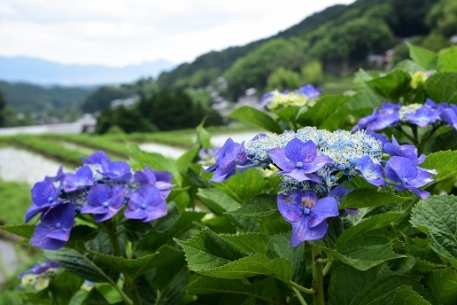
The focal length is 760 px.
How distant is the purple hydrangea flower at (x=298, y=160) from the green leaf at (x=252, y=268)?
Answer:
around 3.5 in
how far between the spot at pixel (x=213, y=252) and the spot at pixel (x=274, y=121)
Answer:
around 4.6 in
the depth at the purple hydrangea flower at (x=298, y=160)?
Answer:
around 22.8 in
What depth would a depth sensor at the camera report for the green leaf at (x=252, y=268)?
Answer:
around 22.9 in
